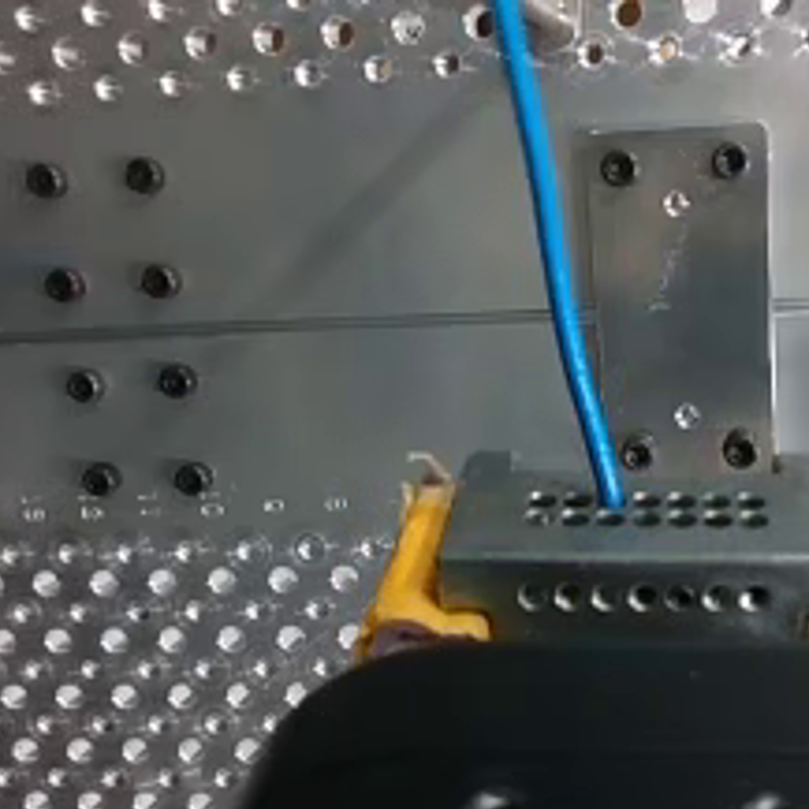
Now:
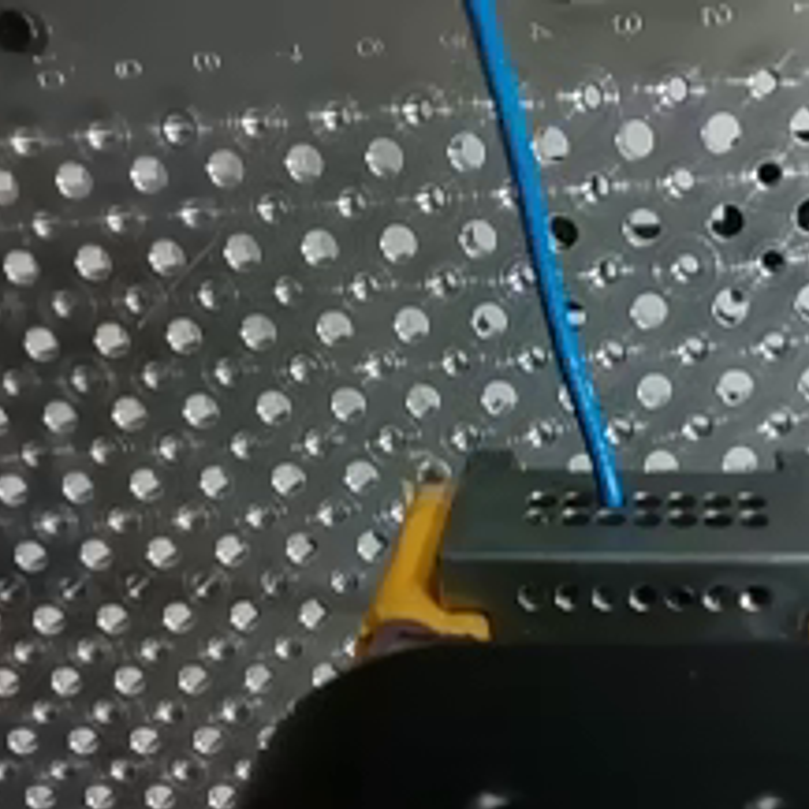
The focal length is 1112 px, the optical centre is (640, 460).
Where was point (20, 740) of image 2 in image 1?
out of view
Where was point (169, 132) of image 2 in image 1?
[301, 549]
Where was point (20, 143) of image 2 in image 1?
[182, 550]
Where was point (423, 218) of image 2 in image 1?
hidden
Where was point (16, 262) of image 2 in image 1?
[169, 634]
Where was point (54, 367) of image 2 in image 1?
[191, 712]
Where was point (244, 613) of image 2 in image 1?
out of view
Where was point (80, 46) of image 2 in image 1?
[236, 486]
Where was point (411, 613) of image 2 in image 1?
on the gripper
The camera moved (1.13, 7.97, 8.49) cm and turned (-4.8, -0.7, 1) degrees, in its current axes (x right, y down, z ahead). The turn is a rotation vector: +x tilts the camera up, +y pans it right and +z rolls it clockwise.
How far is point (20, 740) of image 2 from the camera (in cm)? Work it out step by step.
In image 1: out of view, so can't triangulate
Depth by eye ≈ 34.2 cm
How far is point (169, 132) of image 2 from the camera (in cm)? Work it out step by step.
In image 1: (301, 549)
Lens distortion: small
Without the rotation = (301, 549) rotated by (4.8, 0.7, -1) degrees = (318, 461)
Disparity in y = 461 - 132 = 329 px
Pixels from centre = 461 - 460 = 1 px
Depth = (focal length * move down - pixels from centre * move ahead) / disparity = (1112 * 7.97 - 1 * 8.49) / 329 = (8862.64 - 8.49) / 329 = 8854.15 / 329 = 26.9 cm
